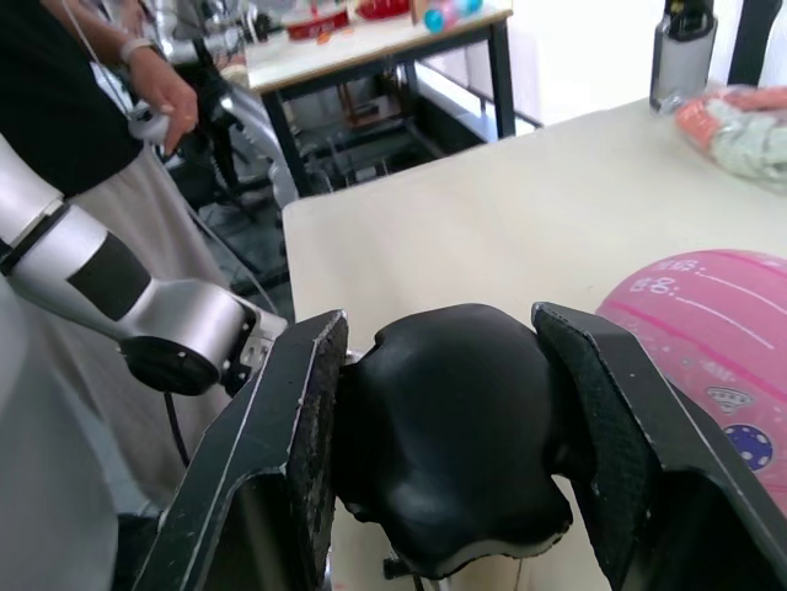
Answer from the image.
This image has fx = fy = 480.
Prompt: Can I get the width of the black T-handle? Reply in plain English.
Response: Somewhere near 4.0 cm.

